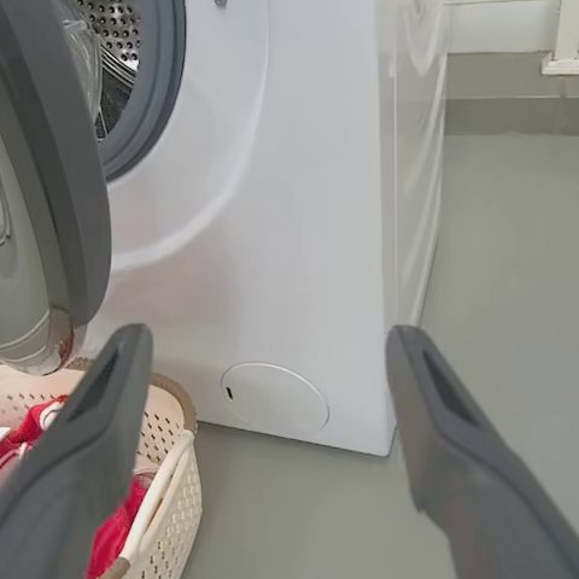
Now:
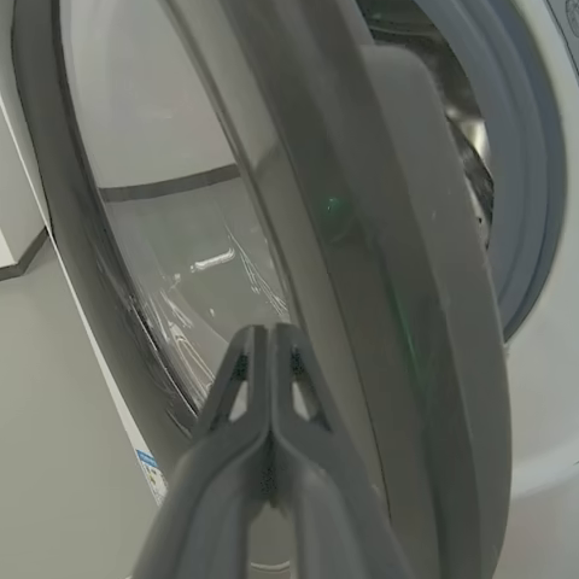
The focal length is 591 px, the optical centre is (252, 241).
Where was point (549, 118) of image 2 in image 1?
out of view
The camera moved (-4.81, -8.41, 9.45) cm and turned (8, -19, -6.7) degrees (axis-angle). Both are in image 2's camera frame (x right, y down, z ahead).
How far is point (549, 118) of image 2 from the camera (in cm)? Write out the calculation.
Match in image 1: out of view, so can't triangulate
Depth by eye ~ 24.9 cm
